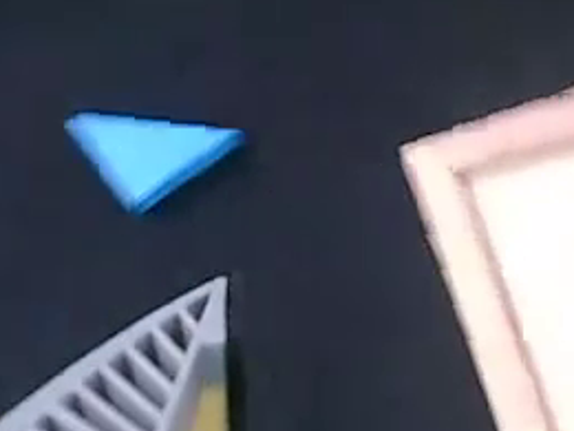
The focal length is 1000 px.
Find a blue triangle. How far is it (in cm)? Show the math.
Location: (151, 153)
Endpoints: (145, 212), (155, 120)
Size in pixels = √((155 − 145)² + (212 − 120)²) = 93 px
Actual size ≈ 2.6 cm
Depth = focal length × actual size / size in pixels = 1000 × 2.6 / 93 = 28.0 cm
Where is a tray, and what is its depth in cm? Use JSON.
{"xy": [486, 297], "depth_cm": 24.6}
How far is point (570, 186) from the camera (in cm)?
25.7
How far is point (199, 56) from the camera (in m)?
0.291
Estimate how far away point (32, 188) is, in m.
0.284
